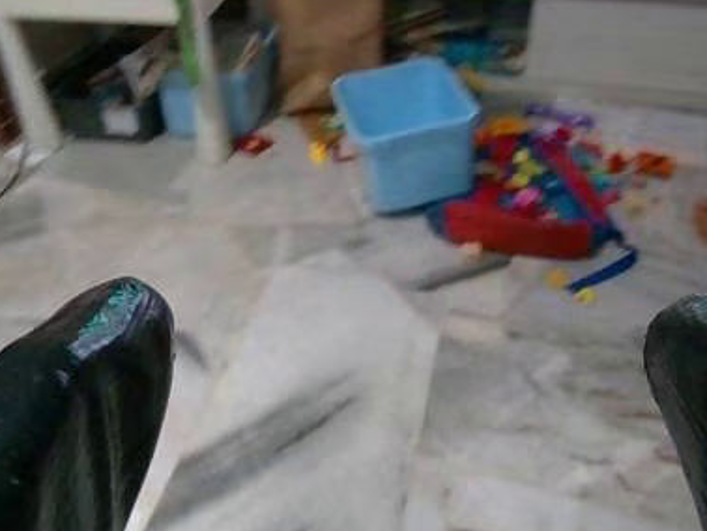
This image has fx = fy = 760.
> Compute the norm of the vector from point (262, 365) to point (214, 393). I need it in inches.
approx 3.5 in
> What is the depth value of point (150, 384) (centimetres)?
That's 9.2 cm.
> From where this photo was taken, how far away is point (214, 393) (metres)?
The camera is 1.134 m from point (214, 393).
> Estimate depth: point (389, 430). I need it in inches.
It's about 42.3 in away.
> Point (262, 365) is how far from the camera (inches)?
I'd estimate 46.3 in.
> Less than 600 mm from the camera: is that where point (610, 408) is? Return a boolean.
False
